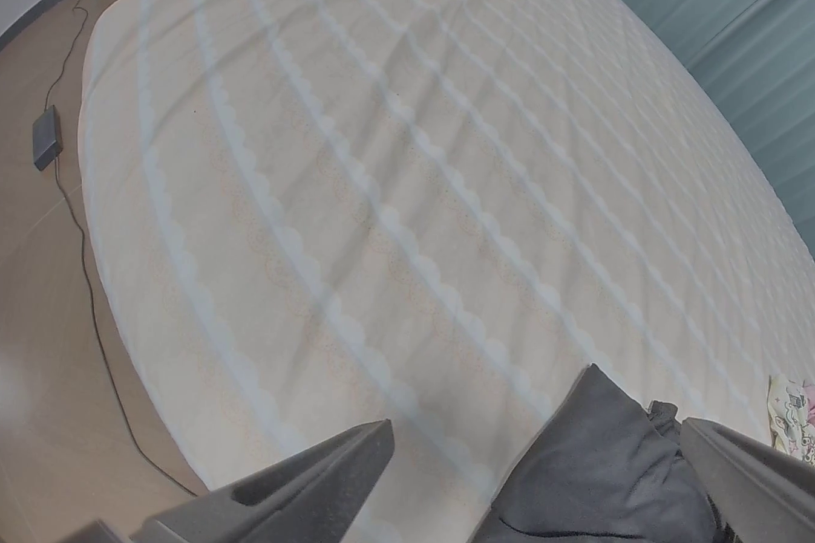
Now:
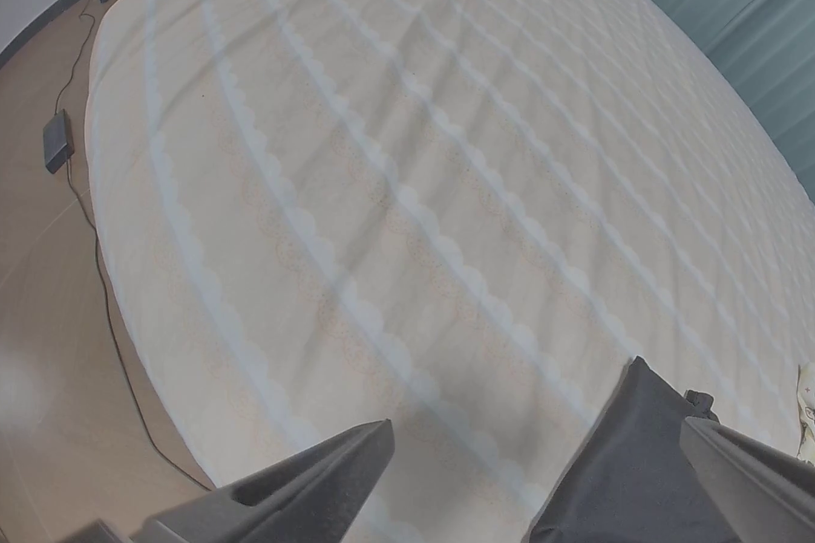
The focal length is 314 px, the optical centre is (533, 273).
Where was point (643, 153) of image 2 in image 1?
[618, 172]
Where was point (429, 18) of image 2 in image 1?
[415, 37]
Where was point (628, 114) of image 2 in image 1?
[605, 133]
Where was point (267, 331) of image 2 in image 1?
[257, 343]
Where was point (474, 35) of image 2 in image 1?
[458, 54]
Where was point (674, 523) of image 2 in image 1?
[639, 527]
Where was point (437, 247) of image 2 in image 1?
[416, 266]
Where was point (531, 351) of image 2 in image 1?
[503, 363]
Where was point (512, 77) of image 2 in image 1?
[493, 98]
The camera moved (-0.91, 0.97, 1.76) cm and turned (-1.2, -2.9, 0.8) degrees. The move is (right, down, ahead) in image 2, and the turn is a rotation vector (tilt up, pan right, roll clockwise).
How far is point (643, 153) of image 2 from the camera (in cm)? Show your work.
Match in image 1: (618, 172)
Lens distortion: too large to triangulate
Depth ≈ 40.4 cm
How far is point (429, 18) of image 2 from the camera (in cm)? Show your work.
Match in image 1: (415, 37)
Lens distortion: too large to triangulate
Depth ≈ 31.0 cm
